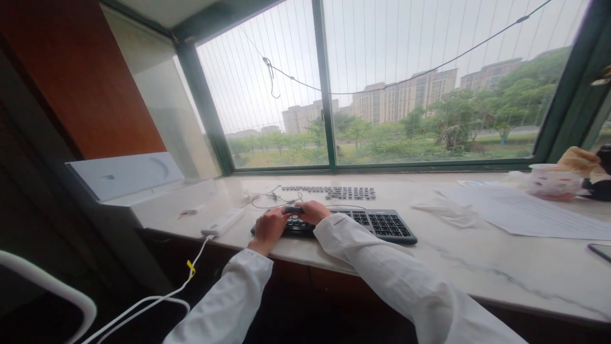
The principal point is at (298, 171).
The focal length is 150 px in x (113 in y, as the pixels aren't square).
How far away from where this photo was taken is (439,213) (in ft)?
1.405

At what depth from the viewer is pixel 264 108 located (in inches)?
138.33

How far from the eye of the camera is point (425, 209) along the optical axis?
45.6 centimetres

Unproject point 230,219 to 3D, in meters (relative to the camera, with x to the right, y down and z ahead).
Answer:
(-0.235, 0.223, 0.514)

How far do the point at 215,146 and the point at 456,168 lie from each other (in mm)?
1651

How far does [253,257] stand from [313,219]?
17.5cm

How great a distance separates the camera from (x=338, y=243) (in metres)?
0.310

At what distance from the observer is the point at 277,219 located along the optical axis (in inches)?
15.34

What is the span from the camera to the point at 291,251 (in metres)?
0.354

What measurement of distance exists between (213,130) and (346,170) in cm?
111.9

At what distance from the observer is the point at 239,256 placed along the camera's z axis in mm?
319

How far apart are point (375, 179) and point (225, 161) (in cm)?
118.1

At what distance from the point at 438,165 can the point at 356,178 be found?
482 millimetres

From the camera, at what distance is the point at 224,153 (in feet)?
4.208

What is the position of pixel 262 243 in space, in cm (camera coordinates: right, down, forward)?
(-8.5, 23.1, 35.8)

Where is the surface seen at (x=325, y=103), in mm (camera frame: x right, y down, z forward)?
(162, -506, 841)

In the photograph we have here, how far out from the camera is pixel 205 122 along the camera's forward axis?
3.815 ft
